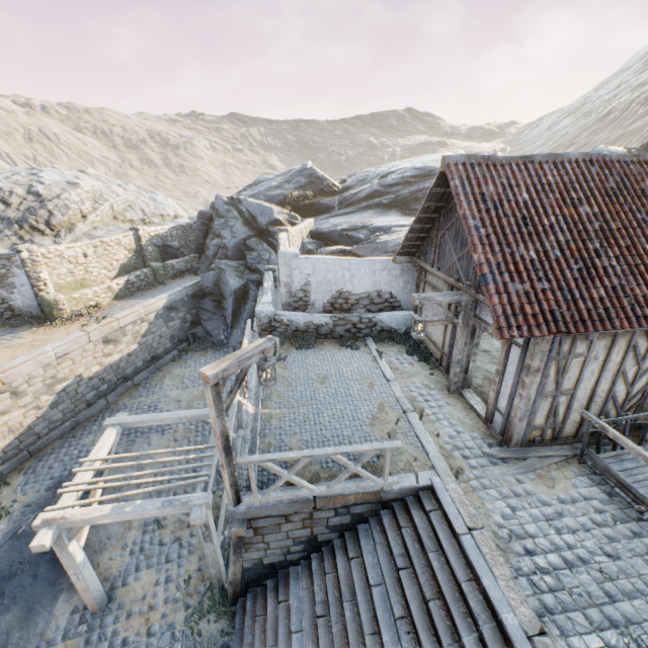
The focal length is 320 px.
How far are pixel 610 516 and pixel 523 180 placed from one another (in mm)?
6884

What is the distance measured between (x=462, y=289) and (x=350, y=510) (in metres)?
5.75

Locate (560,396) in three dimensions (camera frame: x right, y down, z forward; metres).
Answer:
(4.98, 1.52, 6.82)

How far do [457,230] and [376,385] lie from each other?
4800mm

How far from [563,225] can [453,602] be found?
289 inches

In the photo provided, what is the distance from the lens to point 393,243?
14.8 metres

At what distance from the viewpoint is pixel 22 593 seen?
25.5 feet

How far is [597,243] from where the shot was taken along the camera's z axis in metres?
6.82

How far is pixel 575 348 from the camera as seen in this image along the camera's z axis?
250 inches

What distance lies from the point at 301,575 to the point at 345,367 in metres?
5.54

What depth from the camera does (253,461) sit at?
5.65 meters

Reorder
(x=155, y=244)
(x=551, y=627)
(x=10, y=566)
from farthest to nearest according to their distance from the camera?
(x=155, y=244), (x=10, y=566), (x=551, y=627)

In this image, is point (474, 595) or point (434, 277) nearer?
point (474, 595)

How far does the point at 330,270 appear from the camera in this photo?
1191cm

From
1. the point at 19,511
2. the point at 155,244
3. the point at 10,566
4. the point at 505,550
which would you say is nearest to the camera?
the point at 505,550

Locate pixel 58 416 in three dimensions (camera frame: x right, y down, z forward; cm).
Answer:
(-1022, 356, 1245)

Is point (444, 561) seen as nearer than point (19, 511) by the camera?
Yes

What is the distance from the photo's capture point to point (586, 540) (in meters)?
5.48

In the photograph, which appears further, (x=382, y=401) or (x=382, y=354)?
(x=382, y=354)

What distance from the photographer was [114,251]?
1762 centimetres

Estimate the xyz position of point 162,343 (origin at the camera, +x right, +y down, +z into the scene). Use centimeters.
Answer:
(-856, 105, 1717)

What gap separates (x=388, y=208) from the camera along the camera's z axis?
76.2ft

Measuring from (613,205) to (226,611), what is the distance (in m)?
12.5
